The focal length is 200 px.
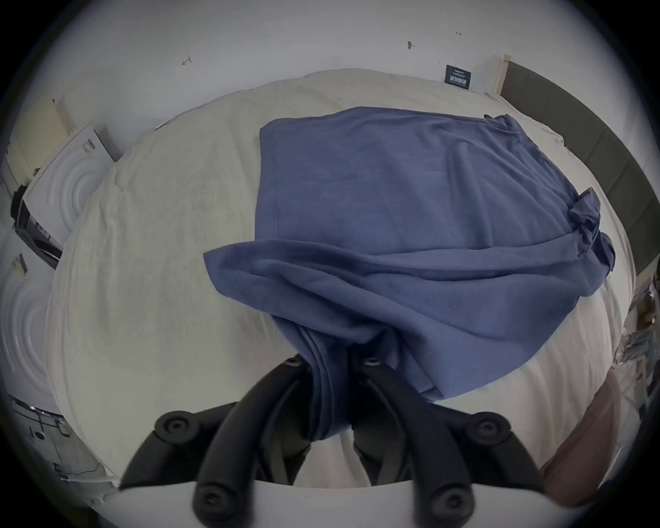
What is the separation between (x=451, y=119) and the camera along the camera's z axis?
301mm

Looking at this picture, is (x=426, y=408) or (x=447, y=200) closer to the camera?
(x=426, y=408)

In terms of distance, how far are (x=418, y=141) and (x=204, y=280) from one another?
351 mm

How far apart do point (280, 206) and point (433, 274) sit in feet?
0.547

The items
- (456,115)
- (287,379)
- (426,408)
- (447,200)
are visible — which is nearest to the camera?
(426,408)

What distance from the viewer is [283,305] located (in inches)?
5.04

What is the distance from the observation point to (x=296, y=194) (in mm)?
211

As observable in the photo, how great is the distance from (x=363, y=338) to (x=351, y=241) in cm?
9.1

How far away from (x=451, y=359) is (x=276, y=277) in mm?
138

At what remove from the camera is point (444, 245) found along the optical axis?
0.172m

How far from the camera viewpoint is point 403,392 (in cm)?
7.7

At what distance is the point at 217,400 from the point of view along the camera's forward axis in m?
0.096

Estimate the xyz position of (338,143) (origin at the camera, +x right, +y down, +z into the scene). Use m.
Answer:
(0.013, -0.183, 0.260)

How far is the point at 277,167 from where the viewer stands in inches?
9.27

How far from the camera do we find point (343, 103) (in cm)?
28.4

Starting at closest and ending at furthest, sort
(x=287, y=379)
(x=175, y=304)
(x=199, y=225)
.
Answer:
(x=287, y=379), (x=175, y=304), (x=199, y=225)

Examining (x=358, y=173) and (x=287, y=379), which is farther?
(x=358, y=173)

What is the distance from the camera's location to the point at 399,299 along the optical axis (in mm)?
137

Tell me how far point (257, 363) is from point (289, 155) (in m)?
0.260

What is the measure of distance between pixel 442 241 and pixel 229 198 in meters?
0.217

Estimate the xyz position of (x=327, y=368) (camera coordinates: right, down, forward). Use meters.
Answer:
(-0.002, 0.066, 0.113)

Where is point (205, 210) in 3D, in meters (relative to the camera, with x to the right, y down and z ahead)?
(-0.125, -0.054, 0.167)

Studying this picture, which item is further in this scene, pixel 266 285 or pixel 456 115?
pixel 456 115
